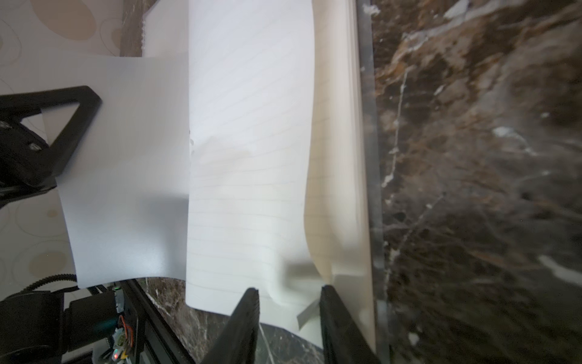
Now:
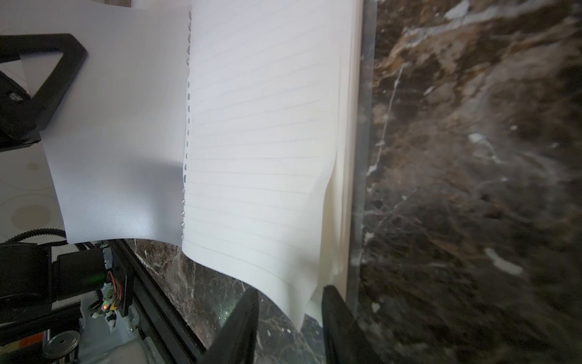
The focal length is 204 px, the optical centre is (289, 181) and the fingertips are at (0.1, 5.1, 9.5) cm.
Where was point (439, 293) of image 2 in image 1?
[490, 316]
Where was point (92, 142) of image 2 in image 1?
[103, 182]
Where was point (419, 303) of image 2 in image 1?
[467, 331]
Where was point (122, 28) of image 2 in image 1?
[133, 75]
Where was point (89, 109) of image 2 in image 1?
[100, 151]
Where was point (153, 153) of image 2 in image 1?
[162, 189]
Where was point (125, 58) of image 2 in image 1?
[134, 102]
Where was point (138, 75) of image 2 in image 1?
[146, 116]
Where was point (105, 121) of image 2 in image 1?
[115, 161]
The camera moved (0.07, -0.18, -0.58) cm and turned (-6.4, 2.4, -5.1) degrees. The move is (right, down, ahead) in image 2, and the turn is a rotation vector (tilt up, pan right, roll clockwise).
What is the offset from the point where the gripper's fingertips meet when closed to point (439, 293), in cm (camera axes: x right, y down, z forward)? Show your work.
Same point in image 1: (490, 316)
Lens distortion: small, but non-square pixels can throw off triangulation
Estimated depth ≈ 7.8 cm
Right of the camera ≈ 5.8 cm
Down from the camera ≈ 4.0 cm
Offset = (right, down, depth) - fingertips = (5.8, 4.0, 7.8) - (0.1, 5.1, 9.5) = (5.7, -1.1, -1.7) cm
Between the fingers? no
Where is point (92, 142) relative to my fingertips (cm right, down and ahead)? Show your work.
Same point in image 1: (103, 182)
Lens distortion: small
Without the rotation = (103, 182) rotated by (6.4, -2.4, 5.1) degrees = (86, 141)
Parallax in x = 86 - 92 = -6 px, too small to triangulate
Estimated depth ≈ 18.7 cm
Right of the camera ≈ -18.2 cm
Down from the camera ≈ -3.3 cm
Offset = (right, down, depth) - fingertips = (-18.2, -3.3, 18.7) - (0.1, 5.1, 9.5) = (-18.3, -8.4, 9.2) cm
Between the fingers? no
